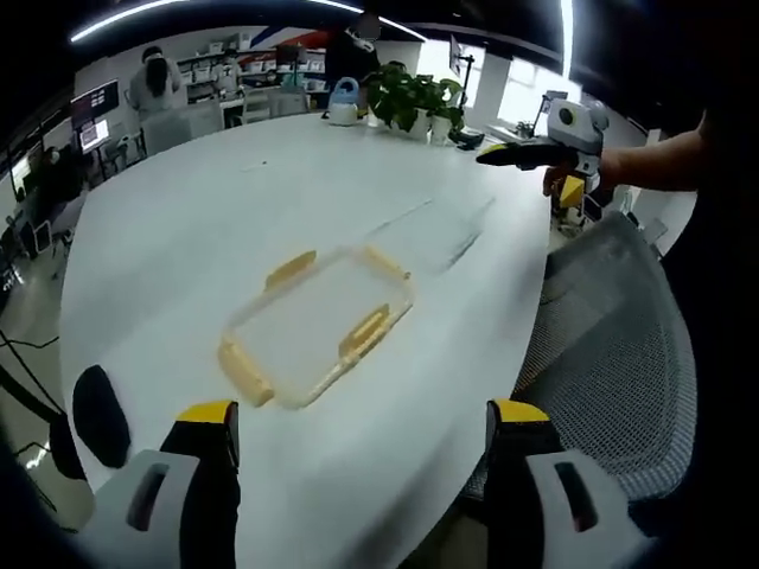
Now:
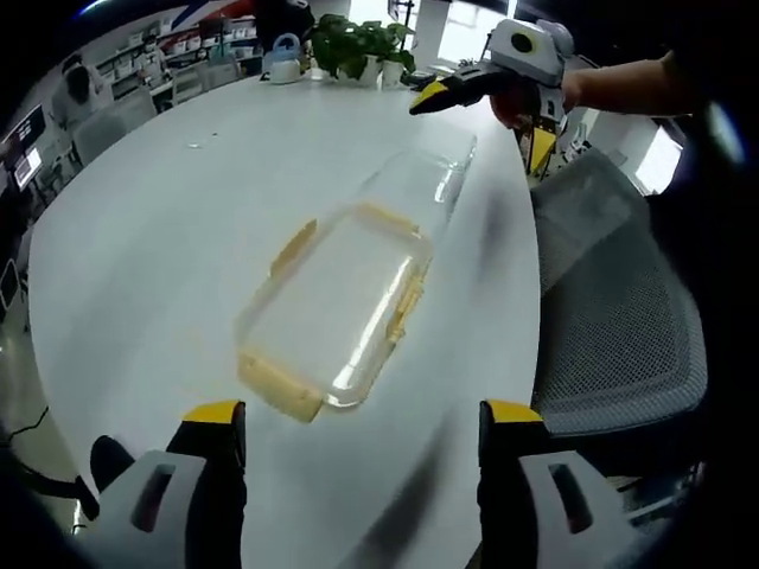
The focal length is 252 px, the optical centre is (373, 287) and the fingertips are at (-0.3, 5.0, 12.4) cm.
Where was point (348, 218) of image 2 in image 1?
[346, 258]
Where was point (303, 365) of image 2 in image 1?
[270, 363]
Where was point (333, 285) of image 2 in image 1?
[315, 308]
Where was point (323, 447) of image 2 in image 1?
[266, 433]
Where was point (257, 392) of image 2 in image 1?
[226, 373]
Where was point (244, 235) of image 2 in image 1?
[259, 253]
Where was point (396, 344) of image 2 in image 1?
[353, 367]
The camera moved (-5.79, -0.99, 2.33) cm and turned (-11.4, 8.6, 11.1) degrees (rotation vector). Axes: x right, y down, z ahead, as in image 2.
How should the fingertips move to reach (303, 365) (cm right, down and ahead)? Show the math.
In image 1: (270, 363)
Lens distortion: too large to triangulate
Depth: about 16.6 cm
Right of the camera: about -4.9 cm
Down from the camera: about 5.5 cm
From the fingertips = (right, down, depth) - fingertips = (-4.9, 5.5, 16.6) - (-0.3, 5.0, 12.4) = (-4.6, 0.5, 4.2) cm
Is that point where the fingertips would close? no
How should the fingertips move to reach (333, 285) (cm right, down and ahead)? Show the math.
In image 1: (315, 308)
Lens distortion: small
Corrected for the turn = (315, 308) rotated by (11.4, -8.6, -11.1) degrees = (274, 273)
Shift in x = 274 - 333 = -59 px
Pixels from centre = 274 - 373 = -99 px
Depth = (focal length * move right - pixels from centre * move ahead) / shift = (252 * (-5.79) - (-99) * 2.33) / (-59) = (-1459.08 - (-230.67)) / (-59) = -1228.41 / (-59) = 20.8 cm
Right of the camera = (x - centre x) * depth / focal length = (333 - 373) * 20.8 / 252 = -3.3 cm
Down from the camera = (y - centre y) * depth / focal length = (285 - 287) * 20.8 / 252 = -0.2 cm
From the fingertips = (right, down, depth) - fingertips = (-3.3, -0.2, 20.8) - (-0.3, 5.0, 12.4) = (-3.0, -5.2, 8.4) cm
Is that point where the fingertips would close? no
